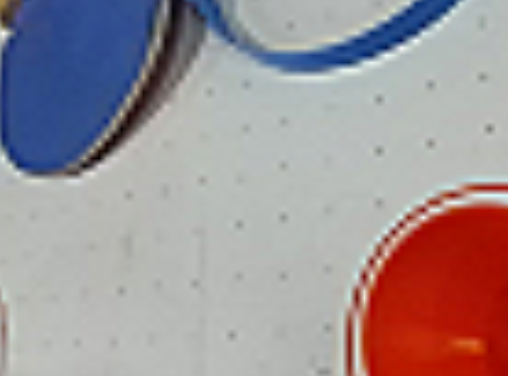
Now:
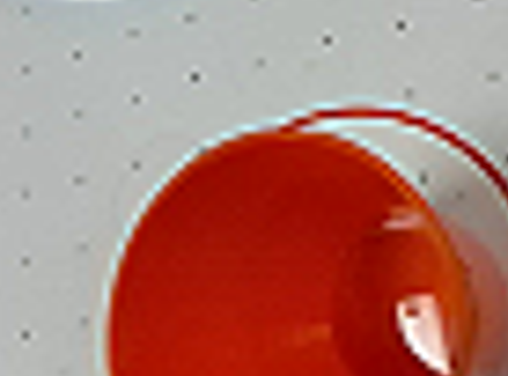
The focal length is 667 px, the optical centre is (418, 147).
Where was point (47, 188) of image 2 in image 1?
[257, 223]
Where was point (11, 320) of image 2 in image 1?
[222, 322]
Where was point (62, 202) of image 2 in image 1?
[268, 236]
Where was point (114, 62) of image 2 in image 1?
[315, 129]
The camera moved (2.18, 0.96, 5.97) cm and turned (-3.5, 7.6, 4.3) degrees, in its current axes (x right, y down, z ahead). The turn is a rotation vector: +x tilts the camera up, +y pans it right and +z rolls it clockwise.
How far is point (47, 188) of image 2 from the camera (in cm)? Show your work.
In image 1: (257, 223)
Lens distortion: small
With the camera's turn undone = (257, 223) rotated by (3.5, -7.6, -4.3) degrees = (166, 200)
Disparity in x = 166 − 47 = 119 px
Pixels from centre = 166 − 418 = -252 px
Depth = (focal length × move right − pixels from centre × move ahead) / disparity = (667 × 2.18 − (-252) × 5.97) / 119 = (1454.06 − (-1504.44)) / 119 = 2958.5 / 119 = 24.9 cm
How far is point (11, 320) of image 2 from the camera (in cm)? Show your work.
In image 1: (222, 322)
Lens distortion: small
With the camera's turn undone = (222, 322) rotated by (3.5, -7.6, -4.3) degrees = (138, 304)
Disparity in x = 138 − 11 = 127 px
Pixels from centre = 138 − 418 = -280 px
Depth = (focal length × move right − pixels from centre × move ahead) / disparity = (667 × 2.18 − (-280) × 5.97) / 127 = (1454.06 − (-1671.6)) / 127 = 3125.66 / 127 = 24.6 cm
